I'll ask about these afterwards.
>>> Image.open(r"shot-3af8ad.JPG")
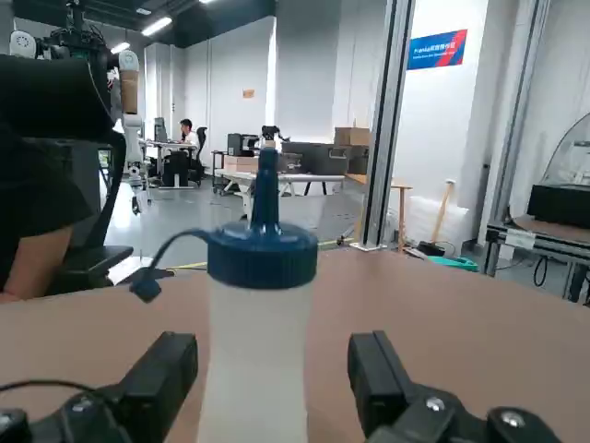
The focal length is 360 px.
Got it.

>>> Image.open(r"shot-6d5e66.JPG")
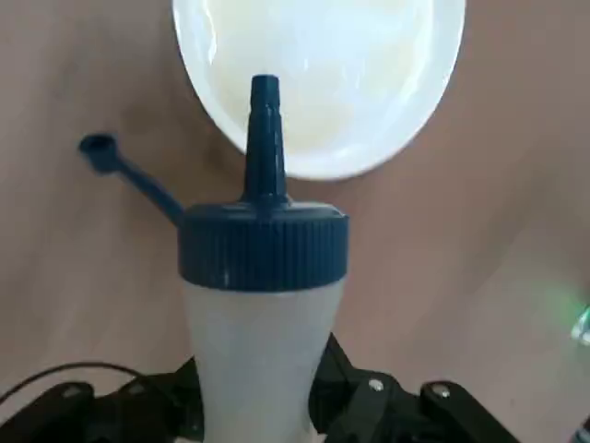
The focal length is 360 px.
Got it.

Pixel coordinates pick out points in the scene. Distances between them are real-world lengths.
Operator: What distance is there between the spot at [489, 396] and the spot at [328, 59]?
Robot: ~0.49 metres
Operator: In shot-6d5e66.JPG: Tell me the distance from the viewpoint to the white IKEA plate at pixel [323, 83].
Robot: ~0.24 metres
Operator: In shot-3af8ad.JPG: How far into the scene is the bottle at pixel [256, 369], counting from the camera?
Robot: ~0.17 metres
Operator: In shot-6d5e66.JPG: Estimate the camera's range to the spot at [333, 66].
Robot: ~0.24 metres
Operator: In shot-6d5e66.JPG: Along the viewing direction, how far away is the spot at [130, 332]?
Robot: ~0.26 metres
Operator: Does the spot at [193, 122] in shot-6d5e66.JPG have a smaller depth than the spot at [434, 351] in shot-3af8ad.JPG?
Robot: yes
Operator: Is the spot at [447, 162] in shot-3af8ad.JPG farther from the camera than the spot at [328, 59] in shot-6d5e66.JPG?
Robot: yes
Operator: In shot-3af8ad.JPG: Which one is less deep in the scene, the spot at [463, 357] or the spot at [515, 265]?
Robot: the spot at [463, 357]
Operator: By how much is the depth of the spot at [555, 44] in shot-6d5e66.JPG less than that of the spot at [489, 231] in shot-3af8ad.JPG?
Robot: 0.89 metres
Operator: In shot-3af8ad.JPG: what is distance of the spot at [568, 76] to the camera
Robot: ~3.13 metres
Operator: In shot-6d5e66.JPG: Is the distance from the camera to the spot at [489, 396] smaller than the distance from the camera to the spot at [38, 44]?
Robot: no
